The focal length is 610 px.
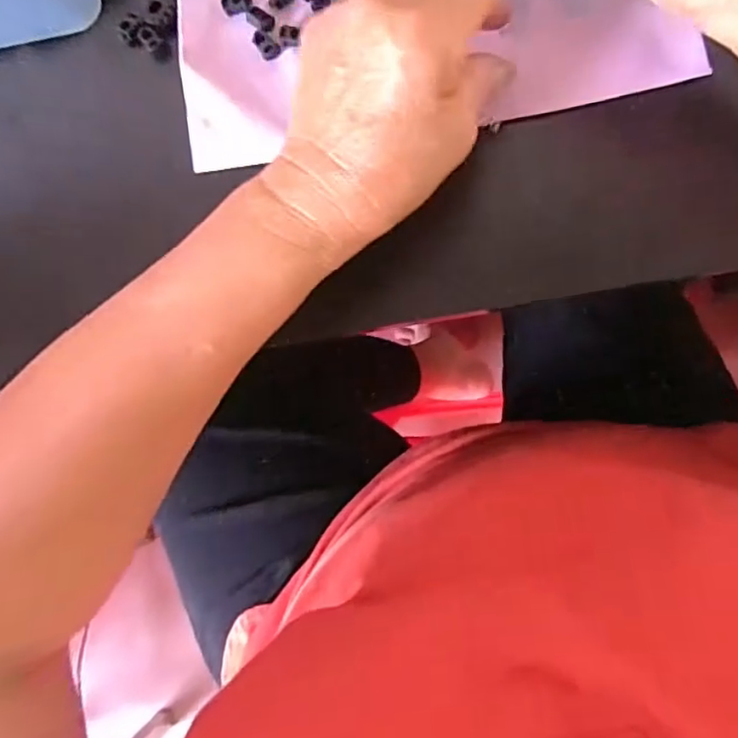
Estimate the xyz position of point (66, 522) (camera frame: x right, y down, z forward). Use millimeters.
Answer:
(-106, 52, 241)

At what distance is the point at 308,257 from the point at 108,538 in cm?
13.7

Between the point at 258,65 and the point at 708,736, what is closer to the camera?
the point at 708,736

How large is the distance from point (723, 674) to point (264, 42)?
33.2 centimetres

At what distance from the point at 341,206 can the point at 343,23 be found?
0.228 feet

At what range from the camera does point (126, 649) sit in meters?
1.12

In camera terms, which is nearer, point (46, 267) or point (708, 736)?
point (708, 736)

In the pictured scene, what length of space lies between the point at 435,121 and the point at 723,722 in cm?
21.3

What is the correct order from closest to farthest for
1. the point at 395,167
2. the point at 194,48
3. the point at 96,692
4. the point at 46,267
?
the point at 395,167 → the point at 194,48 → the point at 46,267 → the point at 96,692

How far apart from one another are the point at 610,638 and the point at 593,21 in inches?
10.95

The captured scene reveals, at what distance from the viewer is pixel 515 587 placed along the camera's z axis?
0.24 meters

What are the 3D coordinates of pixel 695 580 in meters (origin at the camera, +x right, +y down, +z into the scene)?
(0.115, 0.073, 0.213)

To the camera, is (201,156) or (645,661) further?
(201,156)

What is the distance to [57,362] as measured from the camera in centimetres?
23.8

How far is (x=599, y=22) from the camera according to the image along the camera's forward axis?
0.28 meters

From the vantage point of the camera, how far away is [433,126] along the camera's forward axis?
0.22 metres

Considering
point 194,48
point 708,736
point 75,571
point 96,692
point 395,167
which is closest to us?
point 708,736

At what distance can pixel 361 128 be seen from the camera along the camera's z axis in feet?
0.72

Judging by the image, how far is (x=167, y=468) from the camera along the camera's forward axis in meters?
0.28

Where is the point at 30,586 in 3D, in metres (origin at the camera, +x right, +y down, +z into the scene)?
(-0.116, 0.073, 0.240)

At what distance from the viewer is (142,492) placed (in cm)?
27.1

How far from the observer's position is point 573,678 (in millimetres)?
205

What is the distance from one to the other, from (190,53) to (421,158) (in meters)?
0.16
